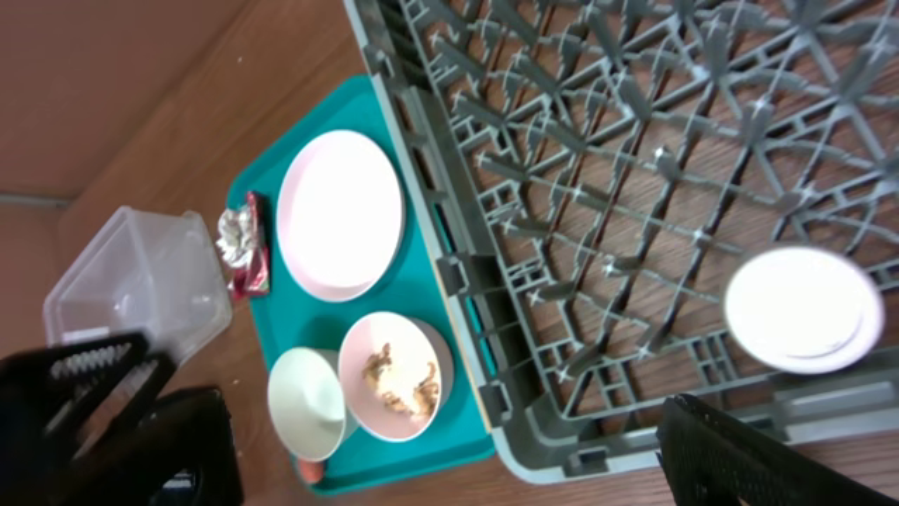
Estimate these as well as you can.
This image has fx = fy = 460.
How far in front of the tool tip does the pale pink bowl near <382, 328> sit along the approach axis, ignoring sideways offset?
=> Around 314 mm to go.
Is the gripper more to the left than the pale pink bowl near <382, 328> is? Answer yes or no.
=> no
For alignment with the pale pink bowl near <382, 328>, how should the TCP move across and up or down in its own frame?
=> It's 65 mm to the left and 191 mm down in the gripper's frame.
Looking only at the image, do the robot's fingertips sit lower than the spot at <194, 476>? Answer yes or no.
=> No.
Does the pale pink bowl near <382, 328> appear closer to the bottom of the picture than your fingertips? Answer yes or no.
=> No.
